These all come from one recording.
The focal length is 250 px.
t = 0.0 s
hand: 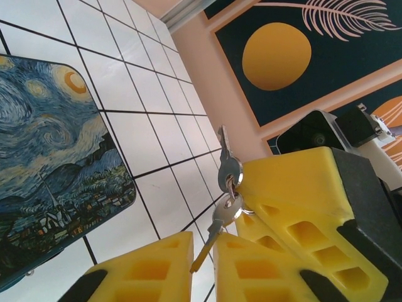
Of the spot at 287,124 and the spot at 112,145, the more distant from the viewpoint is the spot at 287,124.
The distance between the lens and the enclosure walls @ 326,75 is 62.6 centimeters.
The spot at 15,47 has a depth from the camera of 25.9 centimeters.
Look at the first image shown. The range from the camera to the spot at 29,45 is 27.5 centimeters.
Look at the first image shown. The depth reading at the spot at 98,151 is 19.7 centimeters.
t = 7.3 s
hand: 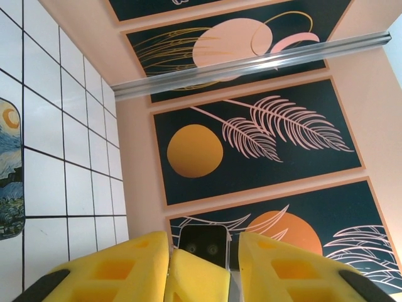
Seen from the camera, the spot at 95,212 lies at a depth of 52.7 centimeters.
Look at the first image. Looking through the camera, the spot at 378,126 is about 15.6 centimeters away.
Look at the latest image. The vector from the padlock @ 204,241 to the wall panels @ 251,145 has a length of 62.3 centimeters.
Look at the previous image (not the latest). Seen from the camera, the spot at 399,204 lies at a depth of 12.1 centimeters.
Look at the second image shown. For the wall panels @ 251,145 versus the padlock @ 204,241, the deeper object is the wall panels.
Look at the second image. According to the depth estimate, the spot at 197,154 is 80.2 centimeters from the camera.
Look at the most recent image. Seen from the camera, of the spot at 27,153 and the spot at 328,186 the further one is the spot at 328,186.
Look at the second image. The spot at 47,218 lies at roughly 37.3 centimeters from the camera.
